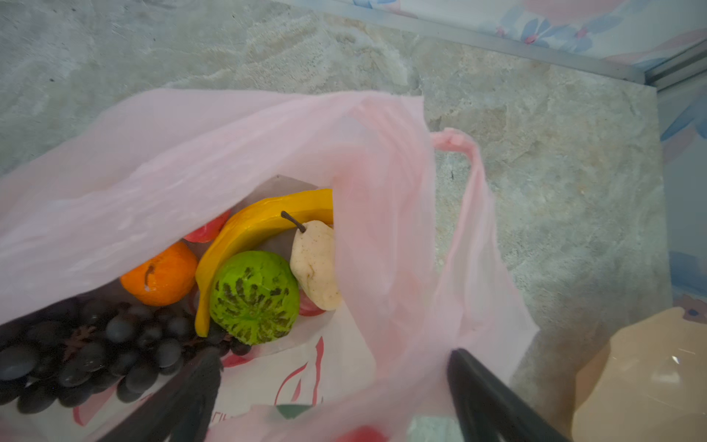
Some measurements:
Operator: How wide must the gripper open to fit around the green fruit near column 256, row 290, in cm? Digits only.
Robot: 6.5
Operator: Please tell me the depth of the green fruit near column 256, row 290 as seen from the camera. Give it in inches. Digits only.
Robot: 7.1
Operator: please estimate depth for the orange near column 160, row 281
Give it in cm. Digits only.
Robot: 19.1
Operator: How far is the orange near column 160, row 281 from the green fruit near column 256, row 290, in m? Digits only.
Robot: 0.078
